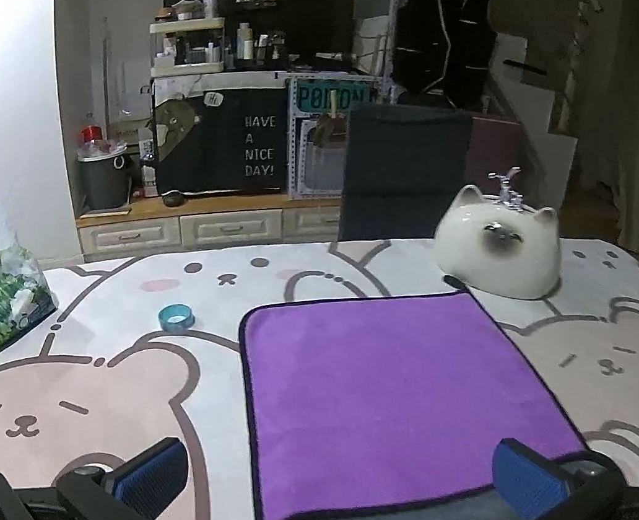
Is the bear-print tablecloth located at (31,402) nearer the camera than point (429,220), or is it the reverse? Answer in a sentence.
The nearer to the camera, of the bear-print tablecloth located at (31,402) and point (429,220), is the bear-print tablecloth located at (31,402).
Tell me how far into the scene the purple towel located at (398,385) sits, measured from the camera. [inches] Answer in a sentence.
In camera coordinates, the purple towel located at (398,385) has a depth of 16.2 in.
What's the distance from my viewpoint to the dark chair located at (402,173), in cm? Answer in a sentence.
From the lens, the dark chair located at (402,173) is about 130.9 cm away.
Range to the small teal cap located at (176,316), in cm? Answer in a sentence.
The distance from the camera to the small teal cap located at (176,316) is 48.3 cm.
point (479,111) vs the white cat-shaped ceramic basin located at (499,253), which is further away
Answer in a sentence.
Measured from the camera, the farther of point (479,111) and the white cat-shaped ceramic basin located at (499,253) is point (479,111).
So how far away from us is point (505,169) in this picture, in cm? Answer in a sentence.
The z-distance from the camera to point (505,169) is 206.6 cm.
